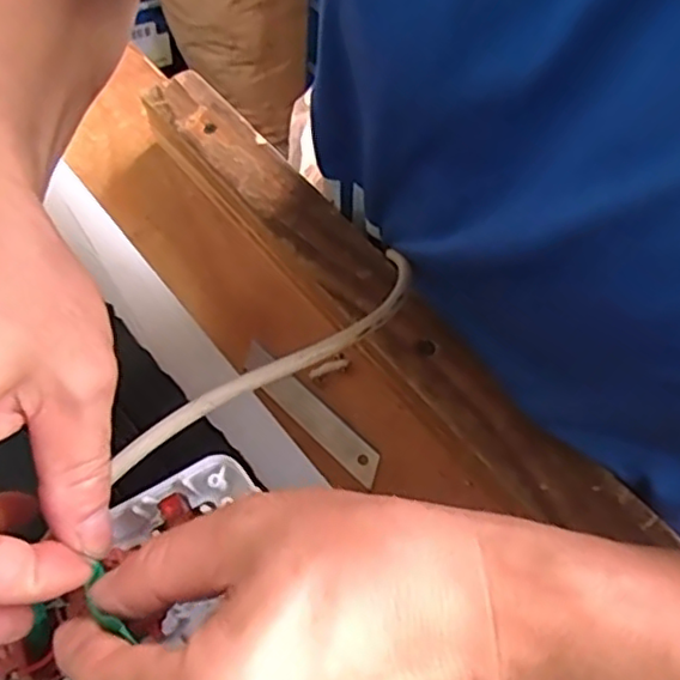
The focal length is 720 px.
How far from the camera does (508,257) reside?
266mm

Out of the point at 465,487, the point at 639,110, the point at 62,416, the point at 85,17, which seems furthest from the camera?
the point at 465,487

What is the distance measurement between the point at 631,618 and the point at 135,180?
385 mm

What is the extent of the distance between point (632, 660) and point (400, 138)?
0.193 meters

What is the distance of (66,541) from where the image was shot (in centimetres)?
22.3

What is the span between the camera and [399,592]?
18.1 centimetres

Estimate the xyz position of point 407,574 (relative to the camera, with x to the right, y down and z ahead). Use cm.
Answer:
(1.7, 6.0, 18.3)

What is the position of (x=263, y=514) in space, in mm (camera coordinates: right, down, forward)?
(-21, 49, 201)

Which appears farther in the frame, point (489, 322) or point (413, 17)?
point (489, 322)

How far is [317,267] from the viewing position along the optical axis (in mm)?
368

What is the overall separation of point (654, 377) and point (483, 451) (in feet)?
0.300

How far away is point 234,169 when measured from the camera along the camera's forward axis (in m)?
0.406

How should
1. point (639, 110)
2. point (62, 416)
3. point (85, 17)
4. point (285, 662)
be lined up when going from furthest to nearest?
point (85, 17) → point (62, 416) → point (639, 110) → point (285, 662)

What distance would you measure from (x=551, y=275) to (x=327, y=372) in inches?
6.19

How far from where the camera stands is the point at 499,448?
1.024 ft

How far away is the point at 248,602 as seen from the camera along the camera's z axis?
0.175 m

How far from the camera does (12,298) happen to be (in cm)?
20.3

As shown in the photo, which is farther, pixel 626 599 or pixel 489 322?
pixel 489 322

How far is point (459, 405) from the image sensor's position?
32.4cm

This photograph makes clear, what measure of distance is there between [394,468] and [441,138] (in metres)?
0.166

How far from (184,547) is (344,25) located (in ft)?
0.623

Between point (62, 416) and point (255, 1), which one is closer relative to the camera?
point (62, 416)

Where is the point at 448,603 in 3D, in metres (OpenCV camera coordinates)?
(0.028, 0.067, 0.182)
